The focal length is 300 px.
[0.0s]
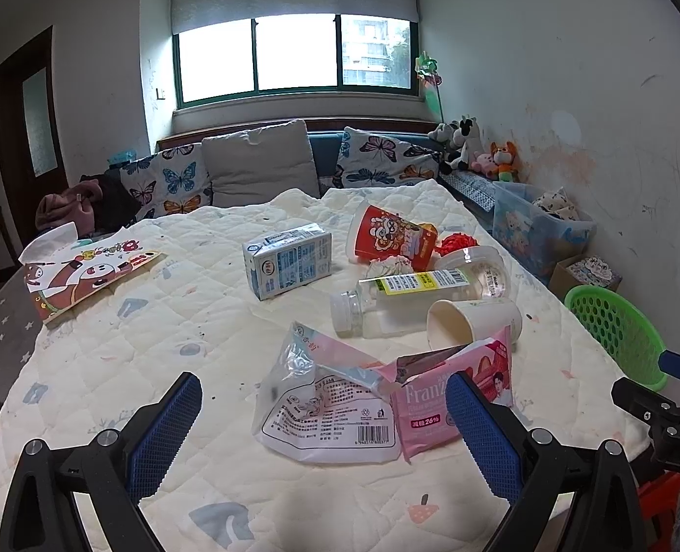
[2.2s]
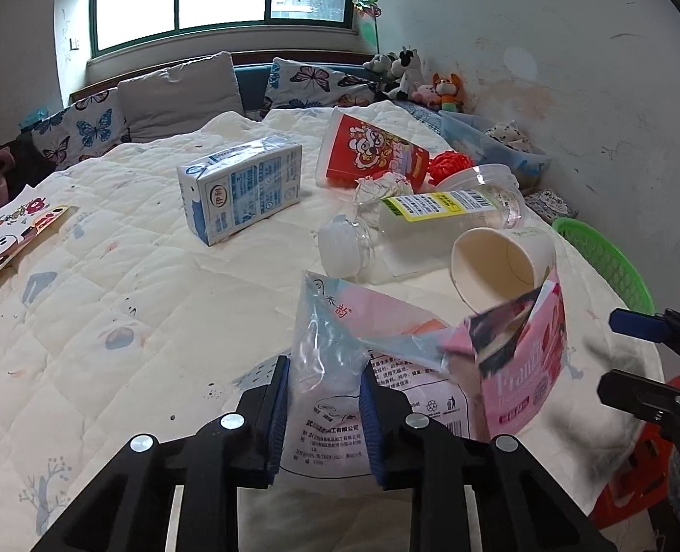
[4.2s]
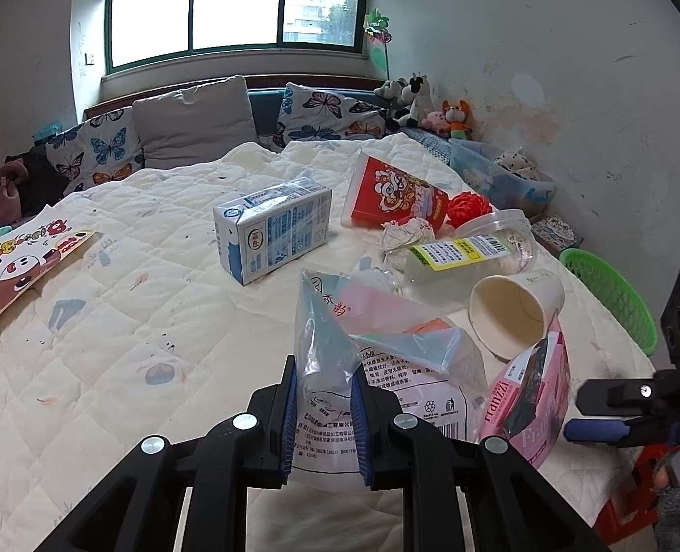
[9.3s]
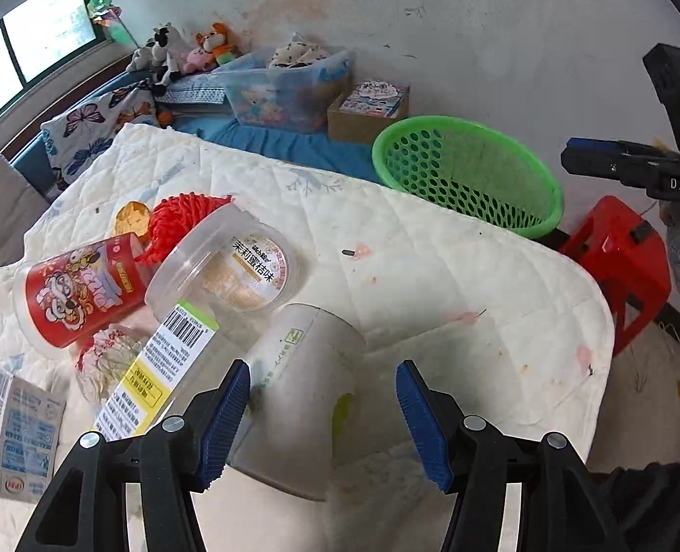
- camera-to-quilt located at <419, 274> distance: 216 millimetres
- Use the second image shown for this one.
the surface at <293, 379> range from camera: 107 millimetres
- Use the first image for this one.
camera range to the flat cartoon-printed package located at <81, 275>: 385 millimetres
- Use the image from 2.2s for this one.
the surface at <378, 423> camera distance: 79 millimetres
